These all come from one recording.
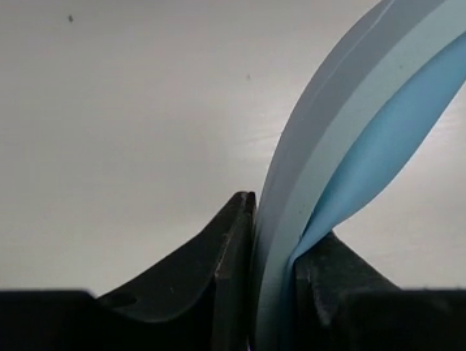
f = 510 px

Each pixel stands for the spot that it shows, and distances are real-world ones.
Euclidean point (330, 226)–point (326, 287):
1.0 in
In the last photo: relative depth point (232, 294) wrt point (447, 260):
-13.2 in
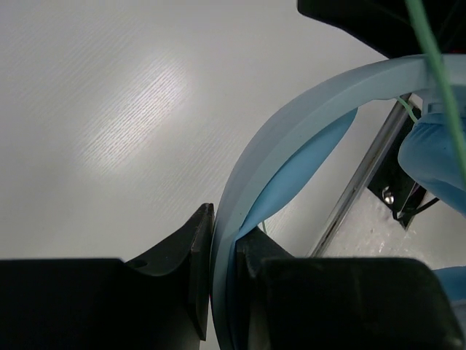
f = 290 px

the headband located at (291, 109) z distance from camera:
3.9 in
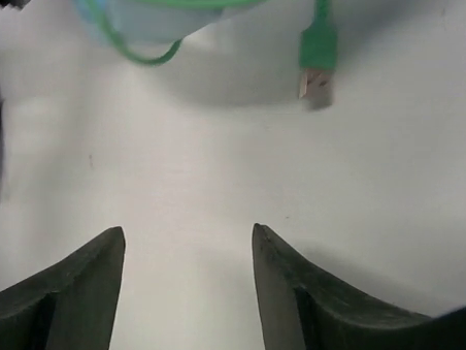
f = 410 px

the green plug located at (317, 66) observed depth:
6.7 in
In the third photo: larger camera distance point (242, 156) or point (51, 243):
point (51, 243)
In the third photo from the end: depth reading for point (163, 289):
3.2 in
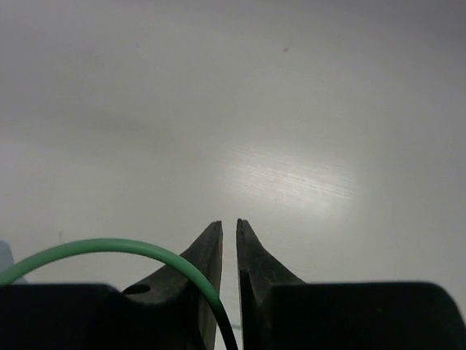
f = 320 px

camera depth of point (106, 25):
17.5 in
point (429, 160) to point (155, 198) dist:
14.3 in
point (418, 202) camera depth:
16.2 in
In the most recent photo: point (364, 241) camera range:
15.6 in
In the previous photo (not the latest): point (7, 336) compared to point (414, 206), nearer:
point (7, 336)
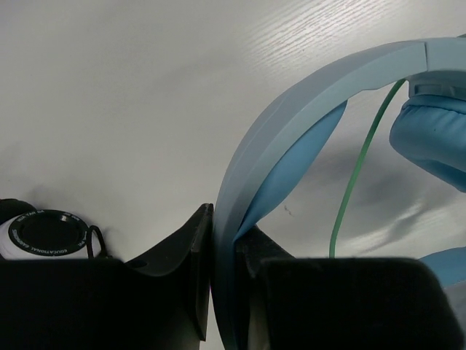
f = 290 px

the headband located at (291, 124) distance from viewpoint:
3.4 in
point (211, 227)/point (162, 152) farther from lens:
point (162, 152)
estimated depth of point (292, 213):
11.0 in
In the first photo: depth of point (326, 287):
3.1 in
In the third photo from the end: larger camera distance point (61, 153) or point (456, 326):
point (61, 153)
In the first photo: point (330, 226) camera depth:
4.1 in
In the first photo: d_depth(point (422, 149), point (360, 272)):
14.0 in
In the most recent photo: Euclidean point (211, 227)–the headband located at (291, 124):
2.2 in
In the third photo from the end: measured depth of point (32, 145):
15.0 in
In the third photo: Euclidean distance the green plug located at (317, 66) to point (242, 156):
2.3 in
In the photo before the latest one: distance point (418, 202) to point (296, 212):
6.4 in
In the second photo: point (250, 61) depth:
17.1 in
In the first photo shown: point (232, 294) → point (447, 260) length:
15.3 in
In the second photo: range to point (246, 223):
4.0 in
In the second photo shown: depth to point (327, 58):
19.0 in
